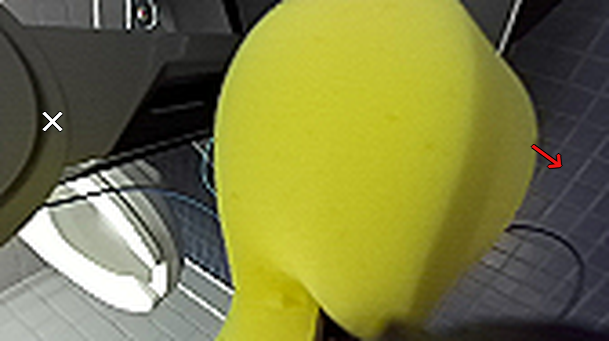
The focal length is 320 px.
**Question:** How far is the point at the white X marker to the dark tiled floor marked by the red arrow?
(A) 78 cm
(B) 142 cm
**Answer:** A

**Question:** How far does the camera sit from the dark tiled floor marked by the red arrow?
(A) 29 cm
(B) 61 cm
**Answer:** B

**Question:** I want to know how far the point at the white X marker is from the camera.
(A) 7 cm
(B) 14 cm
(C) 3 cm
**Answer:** B

